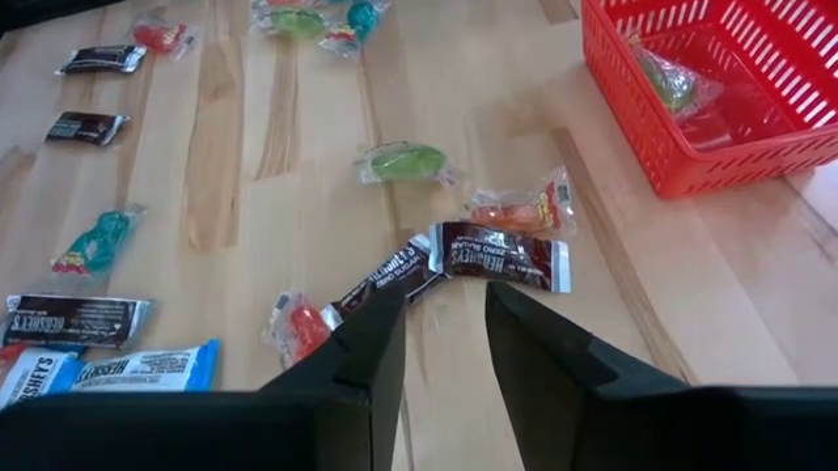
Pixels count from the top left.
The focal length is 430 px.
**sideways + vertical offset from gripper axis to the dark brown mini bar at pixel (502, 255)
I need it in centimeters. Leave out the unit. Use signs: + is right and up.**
(3.2, -3.2)

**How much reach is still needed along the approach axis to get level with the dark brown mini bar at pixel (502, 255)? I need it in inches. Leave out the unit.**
4.1

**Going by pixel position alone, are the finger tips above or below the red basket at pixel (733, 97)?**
below

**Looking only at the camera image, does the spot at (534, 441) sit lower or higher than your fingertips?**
lower

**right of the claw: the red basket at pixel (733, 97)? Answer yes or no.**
yes

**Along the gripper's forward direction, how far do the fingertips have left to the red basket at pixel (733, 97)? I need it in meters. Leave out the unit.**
0.170

